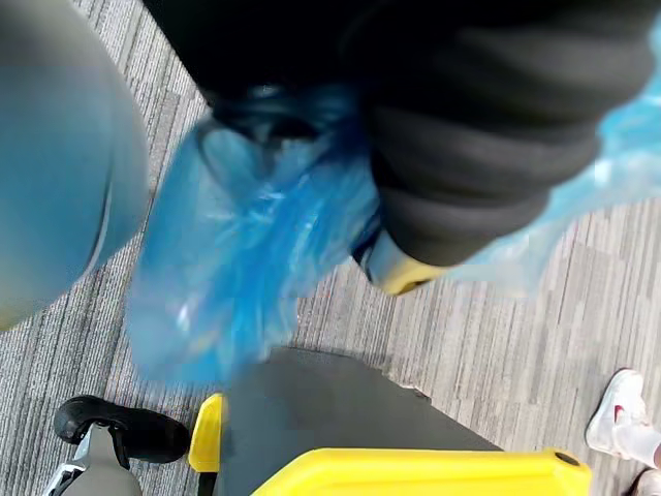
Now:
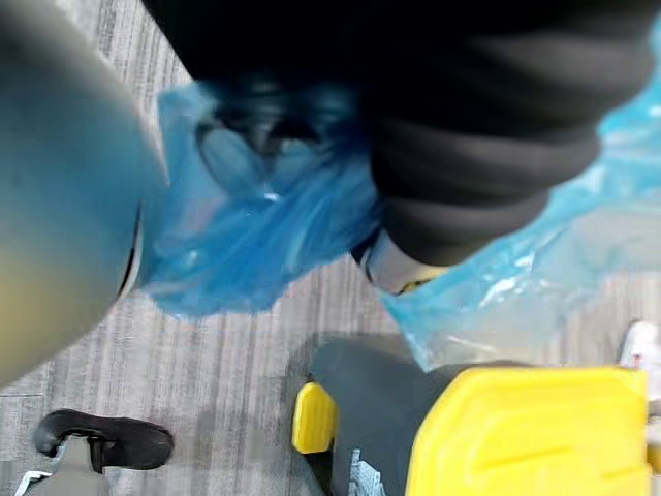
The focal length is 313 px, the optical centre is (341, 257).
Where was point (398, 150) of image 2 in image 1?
on the gripper
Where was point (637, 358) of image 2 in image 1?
[618, 409]
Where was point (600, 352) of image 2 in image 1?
[576, 397]
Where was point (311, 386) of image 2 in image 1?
[215, 399]
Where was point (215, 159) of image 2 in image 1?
moved
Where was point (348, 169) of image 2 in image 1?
moved
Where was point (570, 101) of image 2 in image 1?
on the gripper
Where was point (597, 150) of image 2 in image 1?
on the gripper
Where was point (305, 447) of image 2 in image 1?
[196, 465]
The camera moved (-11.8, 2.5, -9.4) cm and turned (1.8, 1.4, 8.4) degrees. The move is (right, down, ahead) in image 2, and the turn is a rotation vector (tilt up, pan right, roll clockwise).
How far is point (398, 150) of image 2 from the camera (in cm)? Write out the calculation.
In image 1: it moves with the camera, so can't triangulate
Depth by eye ≈ 5.8 cm
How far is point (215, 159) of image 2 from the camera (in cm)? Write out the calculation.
In image 1: it moved, so can't triangulate
Depth by eye ≈ 8.2 cm
